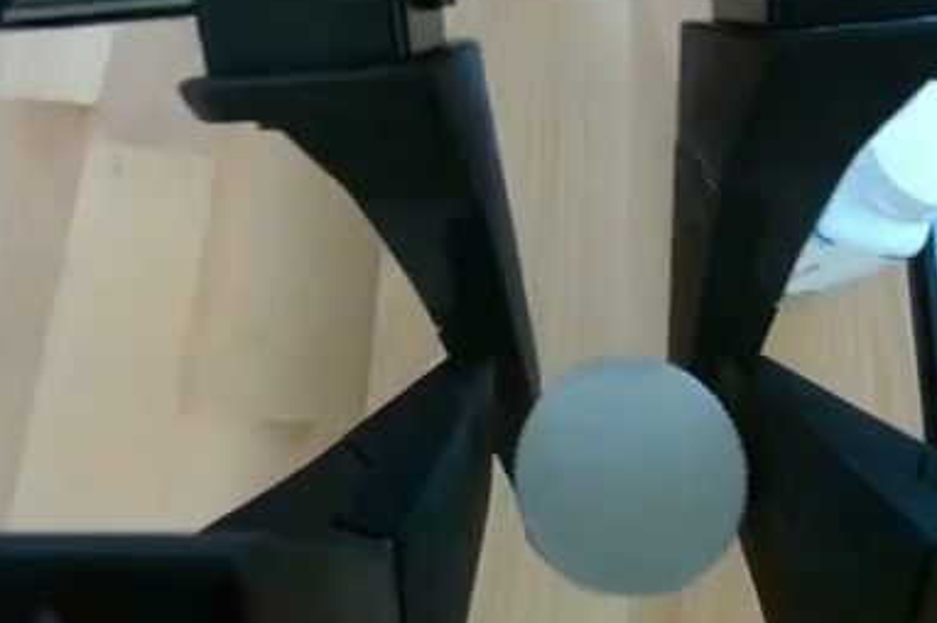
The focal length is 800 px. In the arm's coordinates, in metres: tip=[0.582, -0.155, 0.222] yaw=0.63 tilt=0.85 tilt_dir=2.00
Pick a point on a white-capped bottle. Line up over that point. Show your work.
White-capped bottle: pixel (631, 474)
Going straight down, the gripper lands at: (604, 391)
Gap right in the picture ≈ 0.001 m
Gap up in the picture ≈ -0.012 m
Picture right, in the arm's axes = (cos(yaw), sin(yaw)) = (cos(0.63), sin(0.63)) = (0.808, 0.589)
Picture up, in the arm's axes = (-sin(yaw), cos(yaw)) = (-0.589, 0.808)
Move = gap right * picture right + gap up * picture up = 0.001 * (0.808, 0.589) + (-0.012) * (-0.589, 0.808) = (0.008, -0.009) m
Goal = tip + move = (0.582, -0.155) + (0.008, -0.009) = (0.590, -0.164) m
Length of the move = sqrt(0.008^2 + (-0.009)^2) = 0.012 m
Lined up already (within 0.02 m)? 0.012 < 0.02, so yes
